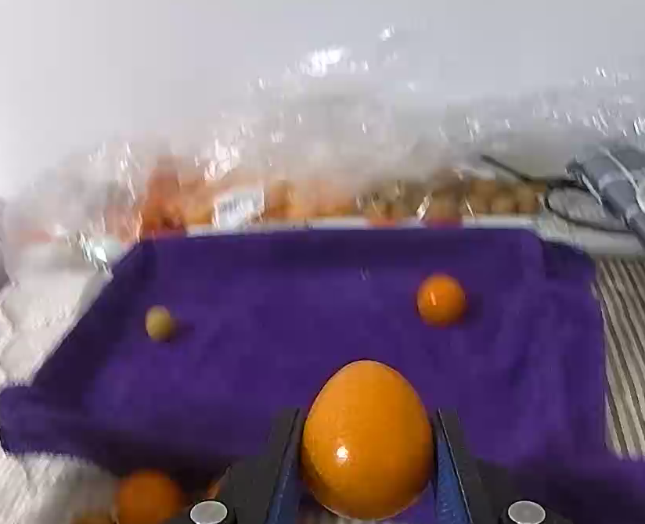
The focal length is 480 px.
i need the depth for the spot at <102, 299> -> 360 mm
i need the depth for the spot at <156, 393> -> 302 mm
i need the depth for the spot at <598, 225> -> 326 mm
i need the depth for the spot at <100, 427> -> 240 mm
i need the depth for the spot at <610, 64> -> 394 mm
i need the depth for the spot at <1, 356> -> 384 mm
